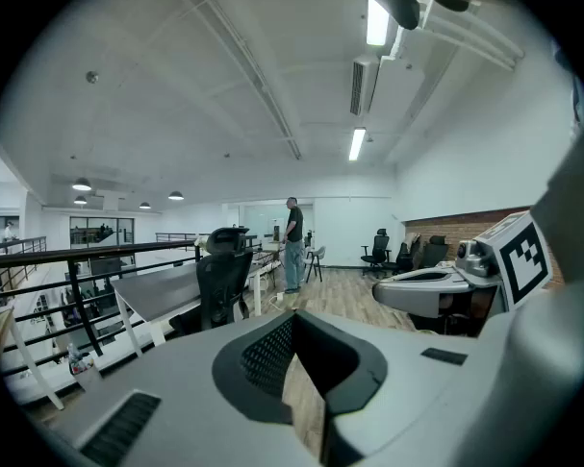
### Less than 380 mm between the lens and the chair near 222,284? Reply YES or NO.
NO

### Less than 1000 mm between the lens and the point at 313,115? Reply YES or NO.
NO

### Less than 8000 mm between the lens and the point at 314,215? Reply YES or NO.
YES

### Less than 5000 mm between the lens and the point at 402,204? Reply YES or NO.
YES

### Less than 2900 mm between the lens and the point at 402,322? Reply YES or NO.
YES

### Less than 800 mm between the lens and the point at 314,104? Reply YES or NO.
NO

